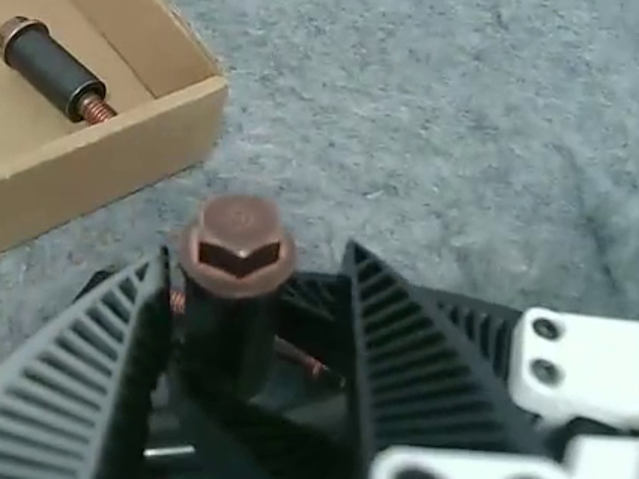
Q: So how far is the copper hex-head bolt near column 236, row 247 from the dark sleeve near column 224, row 335 (inches)? Reply in plain English.
A: Just about 0.7 inches.
Q: How much is the width of the dark sleeve near column 224, row 335 (inches)? Reply in plain English.
A: Maybe 0.6 inches.
Q: What's the depth to the copper hex-head bolt near column 236, row 247 (inches)? Reply in plain English.
A: Around 4.2 inches.
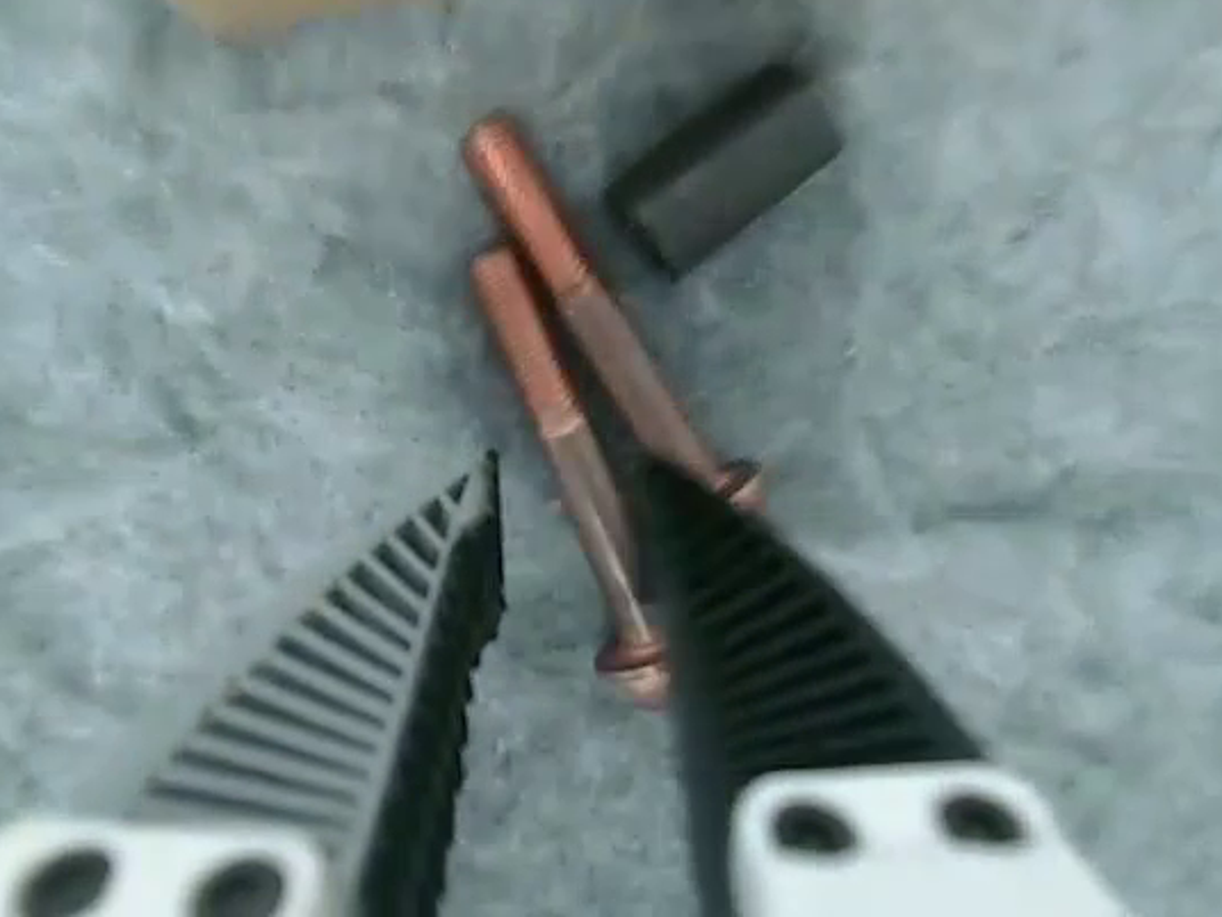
Q: How much is the width of the loose sleeve near column 726, row 169 (inches)? Reply in plain English.
A: Maybe 0.7 inches.
Q: What's the depth to the loose sleeve near column 726, row 169 (inches)? Reply in plain English.
A: Around 5.5 inches.
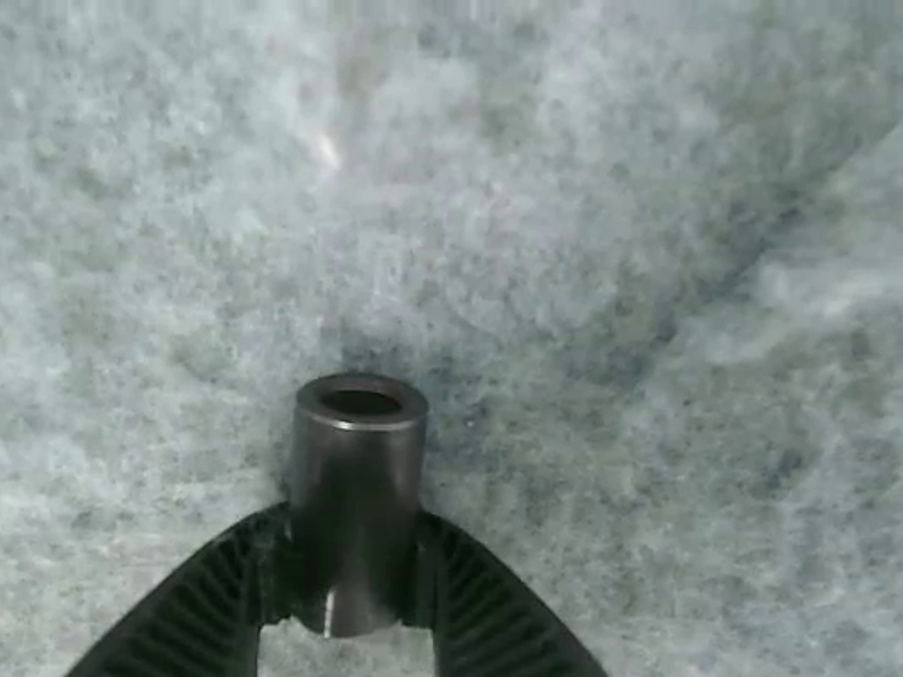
Q: What's the depth to the dark sleeve near column 355, row 491 (inches)? Reply in plain English.
A: Around 4.0 inches.
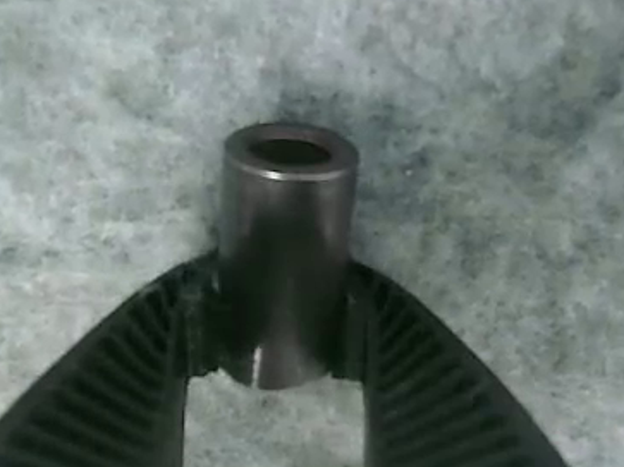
Q: What's the depth to the dark grey metal tube sleeve near column 284, row 242 (inches)? Reply in plain English.
A: Around 4.0 inches.
